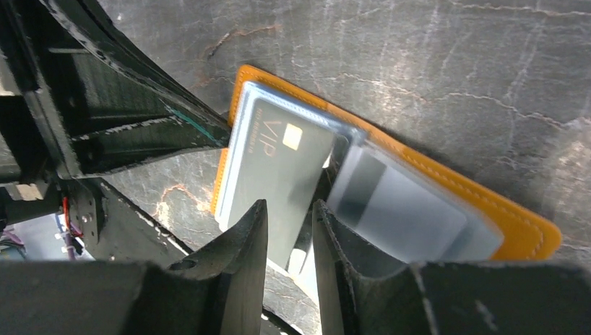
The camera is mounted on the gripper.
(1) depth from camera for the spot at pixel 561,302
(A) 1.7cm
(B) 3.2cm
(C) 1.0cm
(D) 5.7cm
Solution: B
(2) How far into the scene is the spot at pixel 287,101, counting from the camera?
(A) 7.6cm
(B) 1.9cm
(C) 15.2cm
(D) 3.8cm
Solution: C
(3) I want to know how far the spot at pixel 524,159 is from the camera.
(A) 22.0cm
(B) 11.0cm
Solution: B
